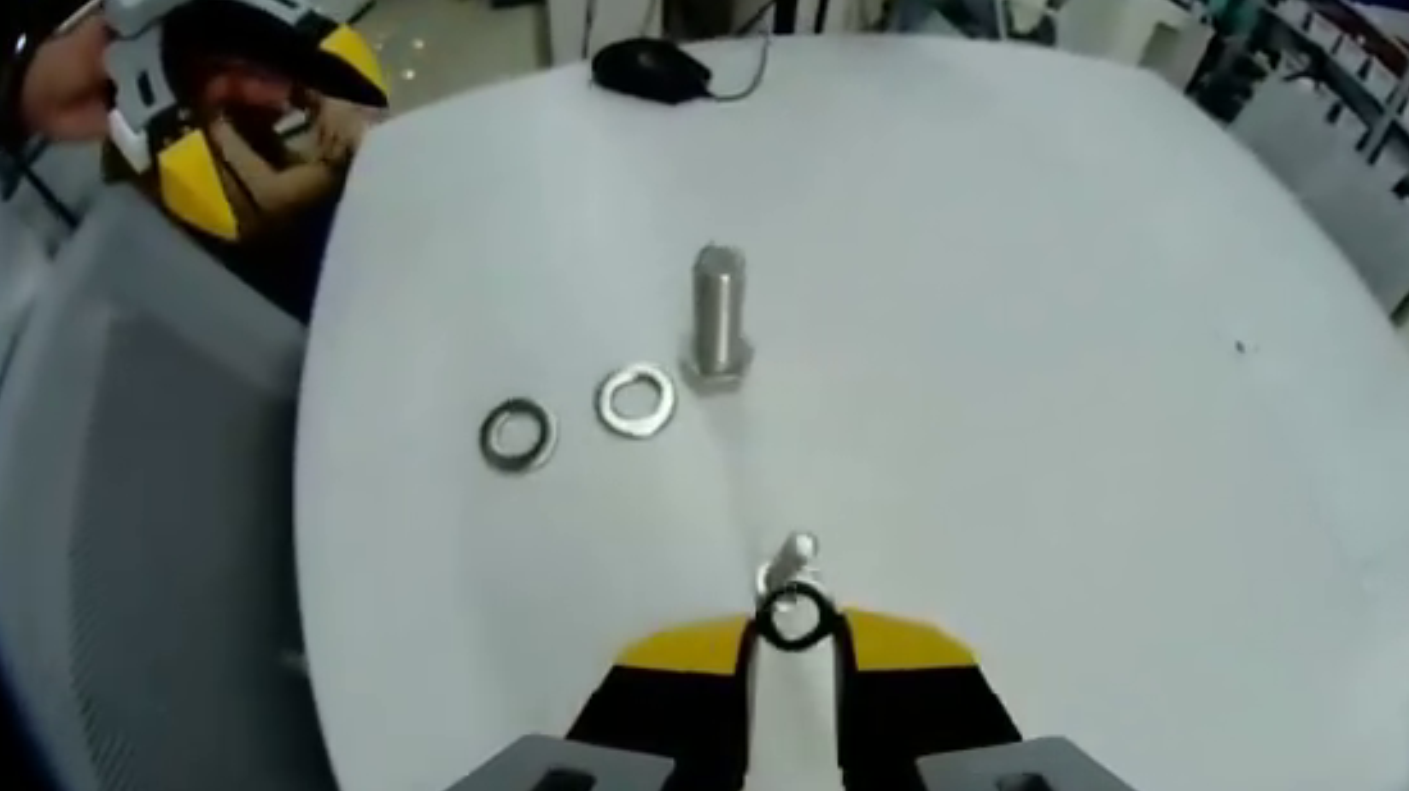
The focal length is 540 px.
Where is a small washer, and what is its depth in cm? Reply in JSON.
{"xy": [639, 428], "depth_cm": 22.4}
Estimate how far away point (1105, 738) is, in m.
0.159
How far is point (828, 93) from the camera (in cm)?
41.3
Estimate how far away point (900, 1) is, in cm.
169.9
